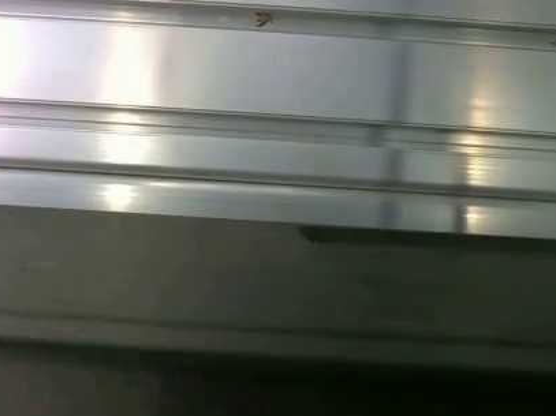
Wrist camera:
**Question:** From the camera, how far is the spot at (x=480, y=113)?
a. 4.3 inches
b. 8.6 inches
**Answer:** b. 8.6 inches

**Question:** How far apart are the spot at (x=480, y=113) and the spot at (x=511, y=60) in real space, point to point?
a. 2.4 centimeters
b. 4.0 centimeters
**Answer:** a. 2.4 centimeters

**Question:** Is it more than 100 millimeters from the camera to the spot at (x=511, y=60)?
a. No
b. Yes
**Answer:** b. Yes

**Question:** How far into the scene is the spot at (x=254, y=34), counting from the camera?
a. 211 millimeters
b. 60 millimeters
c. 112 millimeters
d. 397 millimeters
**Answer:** a. 211 millimeters

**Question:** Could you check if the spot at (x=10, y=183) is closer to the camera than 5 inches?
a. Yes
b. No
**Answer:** b. No

